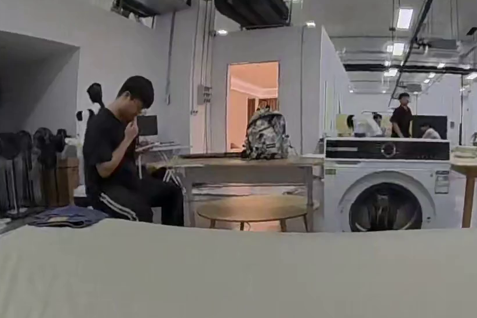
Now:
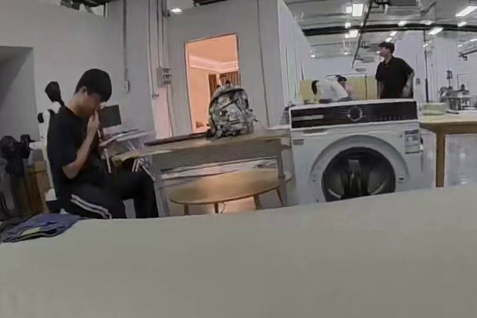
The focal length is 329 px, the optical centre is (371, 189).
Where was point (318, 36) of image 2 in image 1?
[358, 72]
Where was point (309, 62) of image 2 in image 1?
[347, 96]
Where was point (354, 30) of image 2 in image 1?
[394, 69]
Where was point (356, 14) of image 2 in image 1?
[396, 53]
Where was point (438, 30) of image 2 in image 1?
[476, 75]
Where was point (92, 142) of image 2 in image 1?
[128, 146]
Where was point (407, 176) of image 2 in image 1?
[434, 216]
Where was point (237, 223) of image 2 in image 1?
[260, 239]
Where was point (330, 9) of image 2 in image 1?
[371, 46]
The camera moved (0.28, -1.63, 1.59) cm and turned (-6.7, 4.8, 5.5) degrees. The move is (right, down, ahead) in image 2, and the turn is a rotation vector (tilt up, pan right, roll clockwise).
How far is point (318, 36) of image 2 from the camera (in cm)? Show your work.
In image 1: (358, 72)
Lens distortion: too large to triangulate
Estimated depth: about 775.7 cm
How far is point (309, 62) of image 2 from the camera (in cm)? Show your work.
In image 1: (347, 96)
Lens distortion: too large to triangulate
Estimated depth: about 784.0 cm
